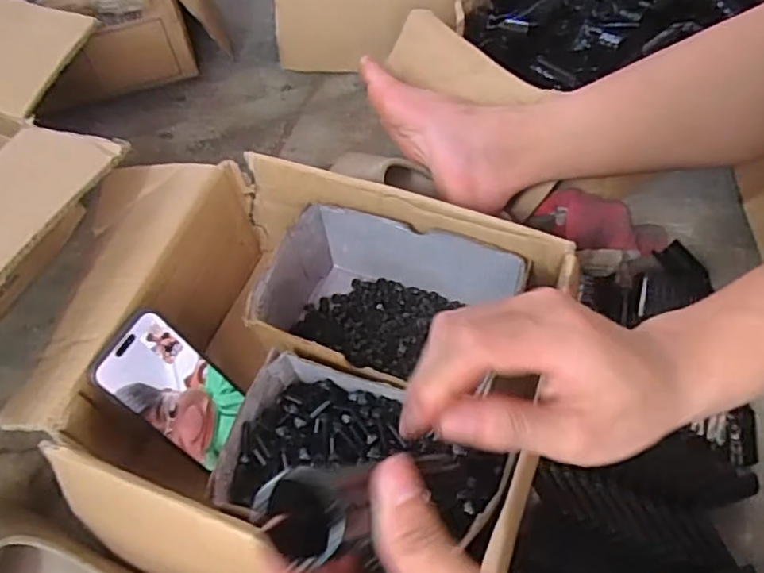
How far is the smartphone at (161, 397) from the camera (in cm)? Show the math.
Edge pixels: (112, 341), (229, 433)
True size parallel to the image plane ≈ 12.0 cm
Size in pixels = √((229 - 112)² + (433 - 341)²) = 149 px
Focal length ≈ 610 px
Distance = focal length · true size / size in pixels = 610 · 12.0 / 149 = 49.1 cm
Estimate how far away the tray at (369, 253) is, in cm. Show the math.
Edge pixels: (294, 223), (519, 292)
True size parallel to the image plane ≈ 21.1 cm
Size in pixels = √((519 - 294)² + (292 - 223)²) = 235 px
Distance = focal length · true size / size in pixels = 610 · 21.1 / 235 = 54.8 cm
